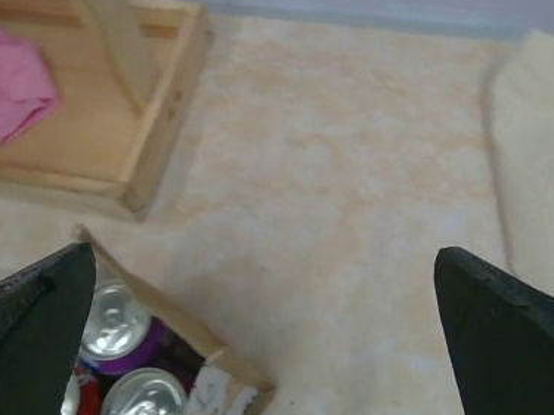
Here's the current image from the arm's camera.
Prompt: Who's closer to the camera, the surface at [92, 284] or the surface at [495, 356]?
Response: surface at [495, 356]

Prompt: Tell me: the surface at [149, 343] or the surface at [380, 265], which is nearer the camera?
Response: surface at [149, 343]

Prompt: depth from camera for the surface at [226, 223]
Answer in inches. Digits only.
Response: 21.2

Prompt: I want to know how far the surface at [306, 133] is from the camera. Answer in inches. Digits only.
Response: 22.5

Prompt: how far away is the surface at [306, 133] from the surface at [92, 284]
Answer in inches. Digits only.
Response: 17.3

Prompt: the depth at the surface at [414, 350]? Answer in inches. Digits only.
Response: 18.6

Prompt: The surface at [380, 265] to the surface at [414, 350], how far? Answer in inches. Digits only.
Response: 3.0

